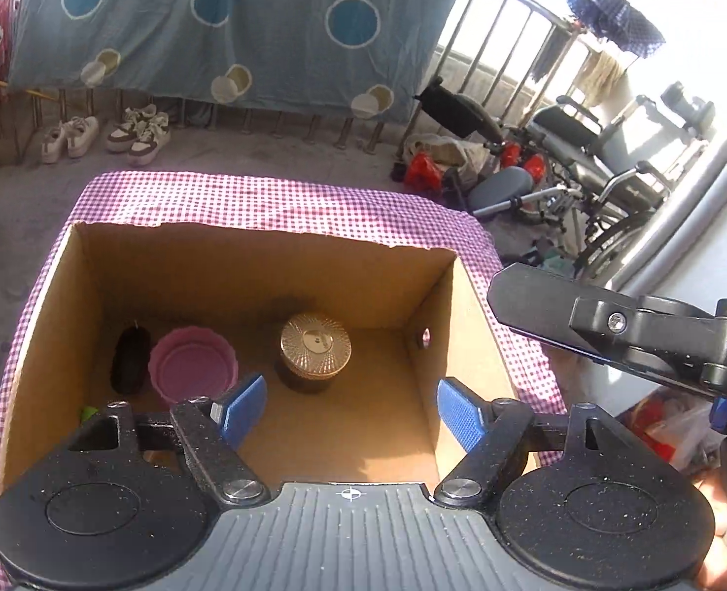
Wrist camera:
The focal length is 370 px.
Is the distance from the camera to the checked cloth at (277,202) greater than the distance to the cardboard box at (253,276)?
Yes.
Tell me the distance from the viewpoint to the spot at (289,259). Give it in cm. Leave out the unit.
28.1
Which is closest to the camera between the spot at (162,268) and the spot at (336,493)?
spot at (336,493)
